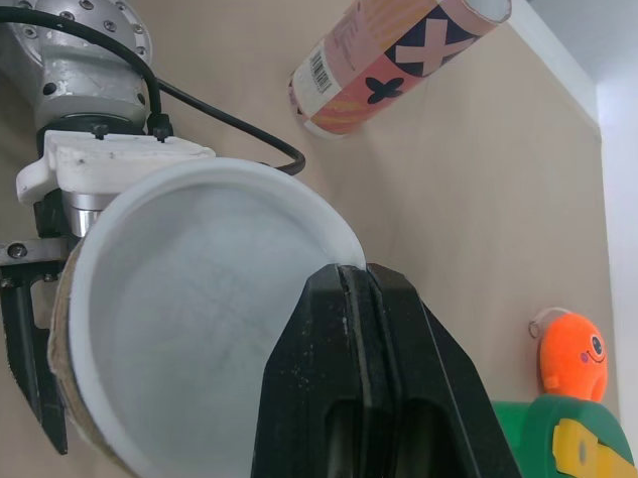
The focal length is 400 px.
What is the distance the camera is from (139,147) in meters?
0.14

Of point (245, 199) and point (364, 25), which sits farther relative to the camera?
point (364, 25)

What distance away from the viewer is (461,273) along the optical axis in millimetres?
352

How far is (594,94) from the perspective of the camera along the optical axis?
2.231 ft

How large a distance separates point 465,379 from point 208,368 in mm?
60

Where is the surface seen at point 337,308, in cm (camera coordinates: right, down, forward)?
(0.3, 1.2, 7.0)

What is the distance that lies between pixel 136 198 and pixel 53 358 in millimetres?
33

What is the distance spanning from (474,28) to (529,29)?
501 mm

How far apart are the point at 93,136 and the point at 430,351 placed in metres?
0.14

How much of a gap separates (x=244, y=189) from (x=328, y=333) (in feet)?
0.15

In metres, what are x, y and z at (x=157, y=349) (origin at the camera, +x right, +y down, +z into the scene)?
(-0.037, 0.025, 0.090)

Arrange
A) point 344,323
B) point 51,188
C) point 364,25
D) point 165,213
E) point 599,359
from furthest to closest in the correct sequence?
point 599,359 → point 364,25 → point 51,188 → point 165,213 → point 344,323

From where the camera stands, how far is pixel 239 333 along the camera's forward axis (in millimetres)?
100

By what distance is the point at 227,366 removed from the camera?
9.7cm

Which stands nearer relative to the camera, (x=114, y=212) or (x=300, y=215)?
(x=114, y=212)

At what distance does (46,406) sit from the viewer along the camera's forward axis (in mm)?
154

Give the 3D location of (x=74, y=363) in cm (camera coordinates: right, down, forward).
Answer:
(-4.0, 2.0, 6.5)

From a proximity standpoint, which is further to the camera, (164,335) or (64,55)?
(64,55)

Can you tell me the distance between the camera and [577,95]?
0.64 m

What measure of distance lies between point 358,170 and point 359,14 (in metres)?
0.11

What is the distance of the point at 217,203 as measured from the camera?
0.312 feet

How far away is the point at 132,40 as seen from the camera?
0.622ft

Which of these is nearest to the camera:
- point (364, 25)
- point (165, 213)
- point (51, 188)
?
point (165, 213)
